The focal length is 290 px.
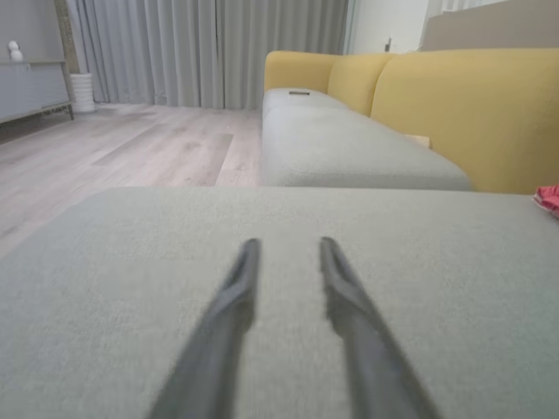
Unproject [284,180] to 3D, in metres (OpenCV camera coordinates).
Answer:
(0.013, -0.078, 0.756)

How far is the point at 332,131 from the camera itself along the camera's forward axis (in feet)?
3.278

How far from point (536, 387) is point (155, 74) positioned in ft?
13.612

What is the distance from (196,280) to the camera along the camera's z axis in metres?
0.282

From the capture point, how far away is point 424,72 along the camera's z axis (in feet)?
3.754

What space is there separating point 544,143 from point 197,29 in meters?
3.679

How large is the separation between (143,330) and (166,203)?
9.41 inches

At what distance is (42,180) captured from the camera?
4.577 feet

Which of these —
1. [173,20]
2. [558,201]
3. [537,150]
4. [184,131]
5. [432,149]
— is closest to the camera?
[558,201]

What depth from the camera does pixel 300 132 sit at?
988mm

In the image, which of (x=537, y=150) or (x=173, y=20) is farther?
(x=173, y=20)

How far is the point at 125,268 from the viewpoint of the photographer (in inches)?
11.66

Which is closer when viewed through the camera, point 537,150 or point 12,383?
point 12,383

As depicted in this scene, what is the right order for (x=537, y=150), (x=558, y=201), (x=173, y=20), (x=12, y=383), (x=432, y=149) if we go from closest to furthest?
1. (x=12, y=383)
2. (x=558, y=201)
3. (x=537, y=150)
4. (x=432, y=149)
5. (x=173, y=20)

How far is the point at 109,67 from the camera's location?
136.53 inches

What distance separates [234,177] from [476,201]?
1247 millimetres

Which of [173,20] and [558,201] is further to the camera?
[173,20]

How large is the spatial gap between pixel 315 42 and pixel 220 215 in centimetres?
373.8

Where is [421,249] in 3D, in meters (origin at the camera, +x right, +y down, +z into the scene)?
(0.171, 0.048, 0.335)

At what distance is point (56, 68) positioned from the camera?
2.360 meters

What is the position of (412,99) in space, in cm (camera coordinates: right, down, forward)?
(57.5, -47.6, 122.1)

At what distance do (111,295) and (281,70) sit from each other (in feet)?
9.598

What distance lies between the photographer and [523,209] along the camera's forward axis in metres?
0.474
